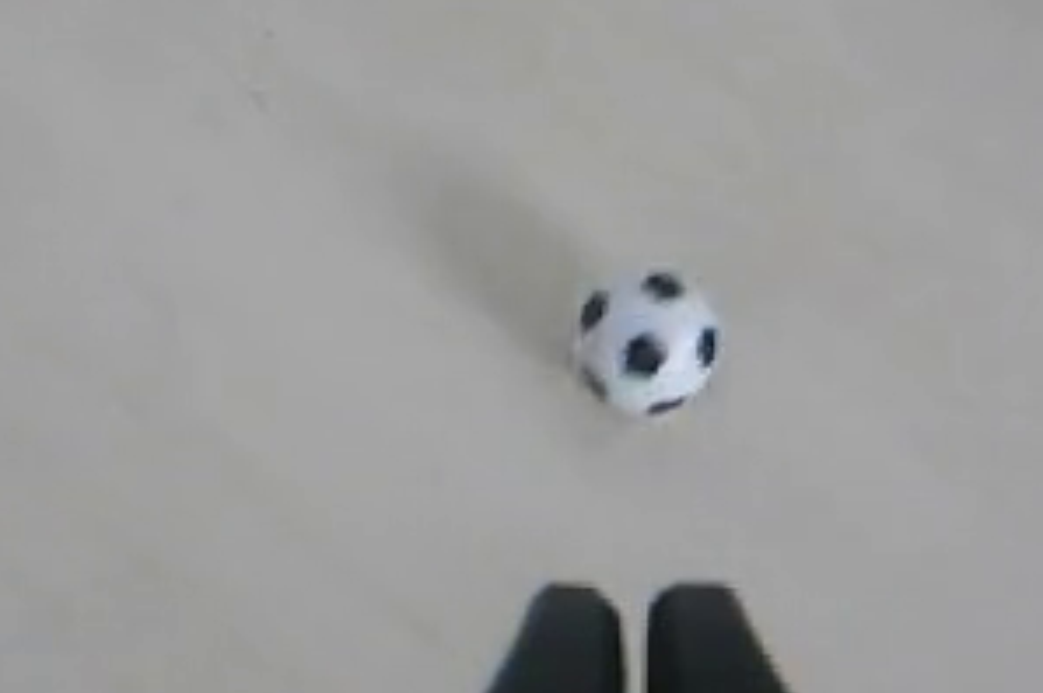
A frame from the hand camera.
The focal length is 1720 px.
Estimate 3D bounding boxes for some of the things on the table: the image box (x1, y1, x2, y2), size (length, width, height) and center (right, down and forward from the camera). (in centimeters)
black and white ball: [574, 270, 721, 416], [3.5, 3.0, 2.0], [3.2, 0.0, 43.6] cm

